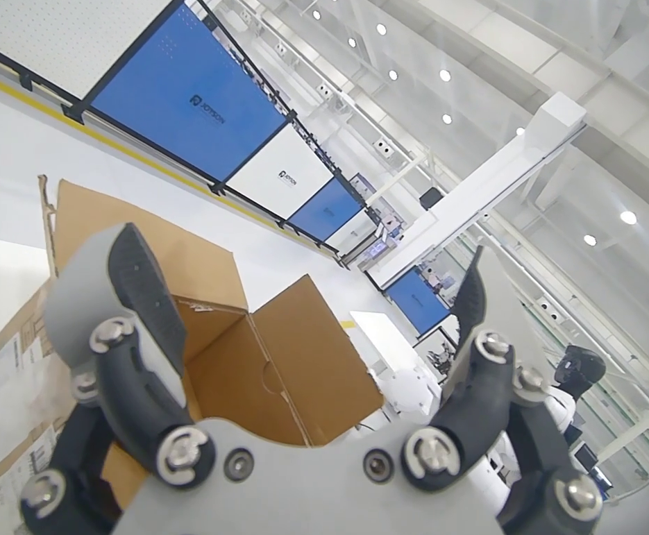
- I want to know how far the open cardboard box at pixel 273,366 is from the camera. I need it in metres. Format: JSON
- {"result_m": 0.53}
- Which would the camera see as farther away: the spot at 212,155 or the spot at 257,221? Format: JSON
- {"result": "spot at 257,221"}
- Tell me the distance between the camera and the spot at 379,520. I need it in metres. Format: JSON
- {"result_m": 0.06}
